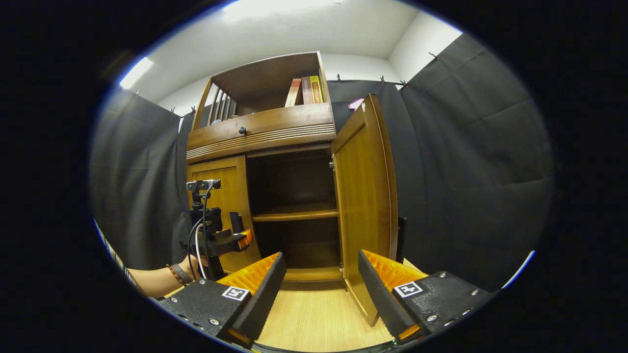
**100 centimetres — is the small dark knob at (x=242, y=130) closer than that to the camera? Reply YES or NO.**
YES

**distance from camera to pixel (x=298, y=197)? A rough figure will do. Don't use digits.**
Eighty-two centimetres

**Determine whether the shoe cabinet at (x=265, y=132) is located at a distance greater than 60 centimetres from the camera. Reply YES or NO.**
NO

